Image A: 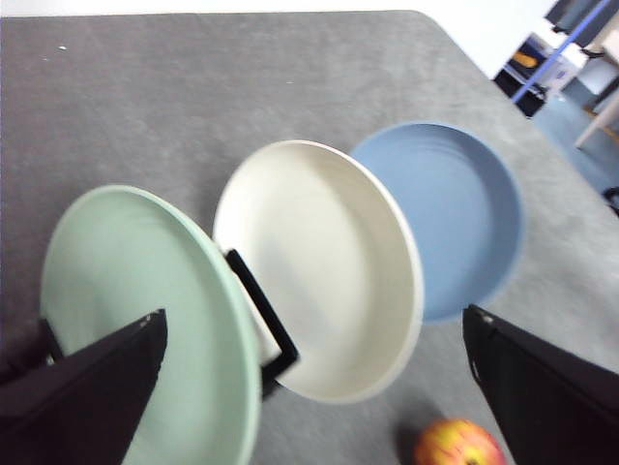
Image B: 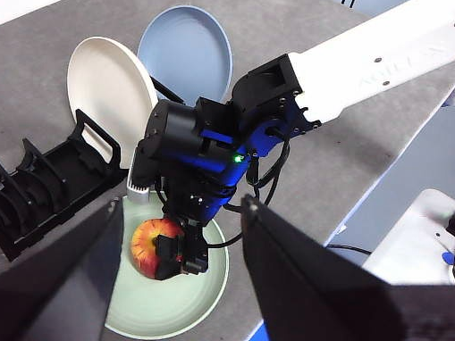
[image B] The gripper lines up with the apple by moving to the left.
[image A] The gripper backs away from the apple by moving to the left.
